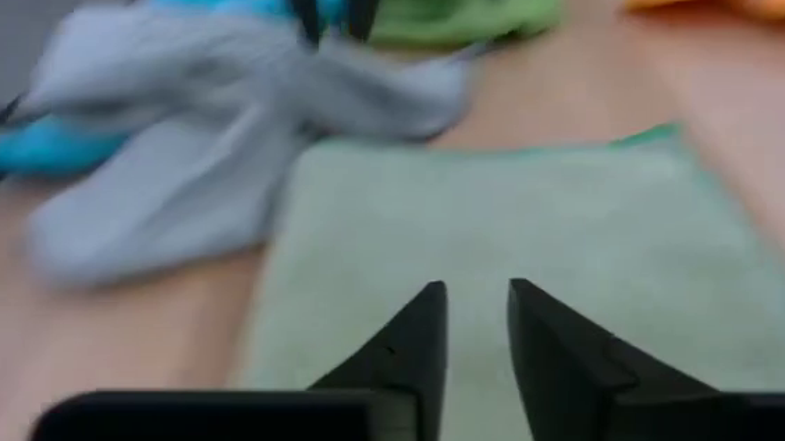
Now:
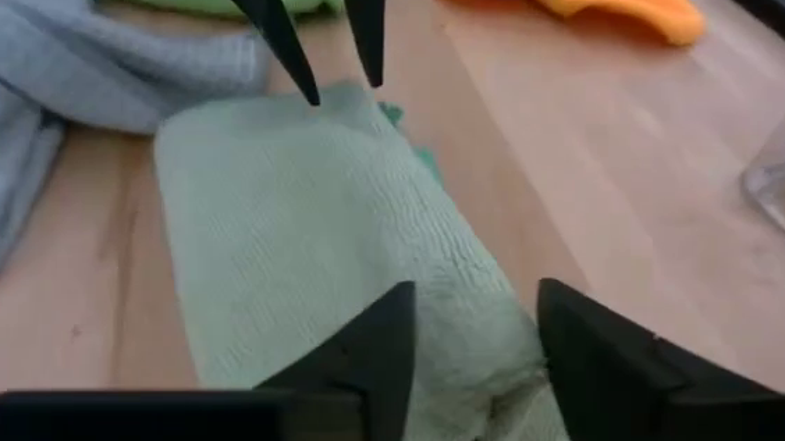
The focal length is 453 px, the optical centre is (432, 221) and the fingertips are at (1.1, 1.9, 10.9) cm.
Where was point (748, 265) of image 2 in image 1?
out of view
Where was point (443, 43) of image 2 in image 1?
[638, 59]
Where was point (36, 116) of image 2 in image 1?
[289, 129]
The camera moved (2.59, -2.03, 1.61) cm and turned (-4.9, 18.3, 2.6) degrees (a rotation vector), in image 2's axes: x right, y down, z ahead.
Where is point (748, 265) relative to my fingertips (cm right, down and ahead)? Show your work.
Match in image 1: out of view, so can't triangulate
Depth by eye ≈ 22.2 cm
Right of the camera ≈ 15.7 cm
Down from the camera ≈ 2.2 cm
Offset = (right, down, depth) - fingertips = (15.7, 2.2, 22.2) - (1.1, 1.9, 10.9) = (14.6, 0.3, 11.3) cm
Between the fingers? no
